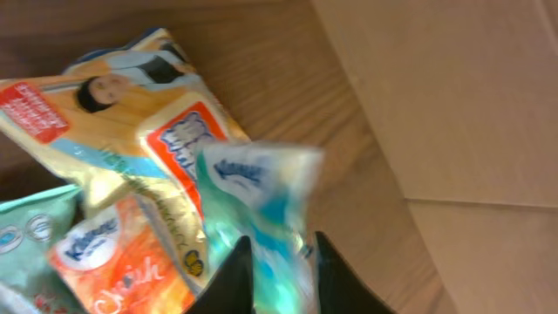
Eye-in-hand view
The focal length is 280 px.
Figure out the distance from the fingertips to the green packet at (37, 215). Report lengths in mm. Reply in plain English. Something like 136 millimeters.
